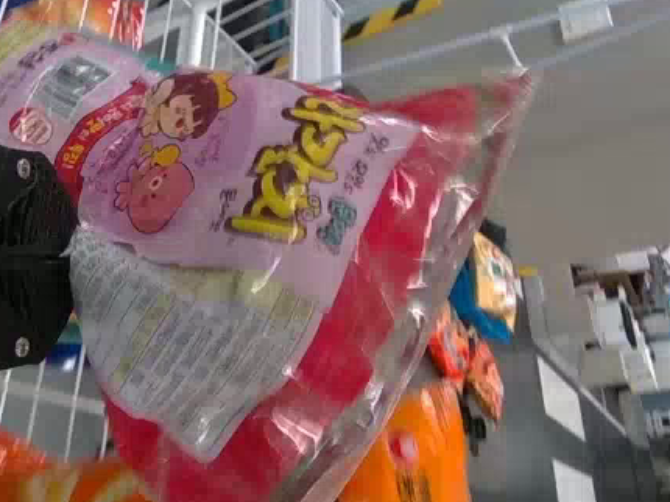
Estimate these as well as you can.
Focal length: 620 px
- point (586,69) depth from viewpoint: 155 cm
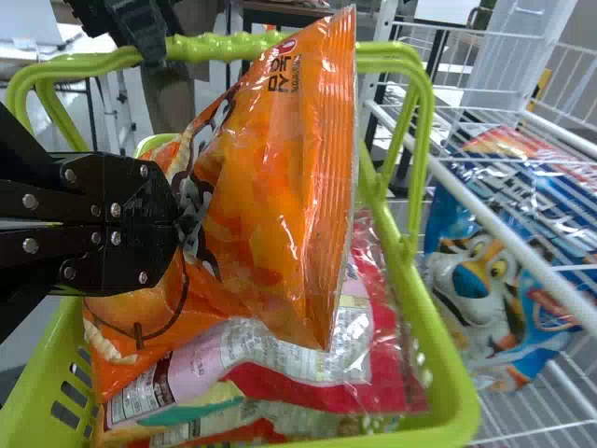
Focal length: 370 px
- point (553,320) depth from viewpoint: 37 cm
